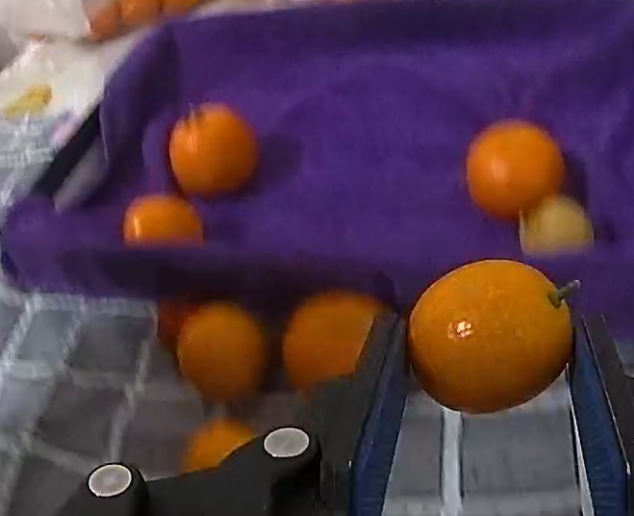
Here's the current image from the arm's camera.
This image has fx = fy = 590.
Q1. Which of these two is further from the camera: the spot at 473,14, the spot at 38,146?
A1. the spot at 38,146

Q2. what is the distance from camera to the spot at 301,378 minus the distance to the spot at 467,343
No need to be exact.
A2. 9cm

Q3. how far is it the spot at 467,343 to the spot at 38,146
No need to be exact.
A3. 37cm

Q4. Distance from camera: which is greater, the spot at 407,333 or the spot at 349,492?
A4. the spot at 407,333

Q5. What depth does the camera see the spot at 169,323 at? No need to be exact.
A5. 23cm

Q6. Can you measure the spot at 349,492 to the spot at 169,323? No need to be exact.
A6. 16cm

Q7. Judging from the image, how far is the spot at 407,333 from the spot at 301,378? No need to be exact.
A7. 8cm

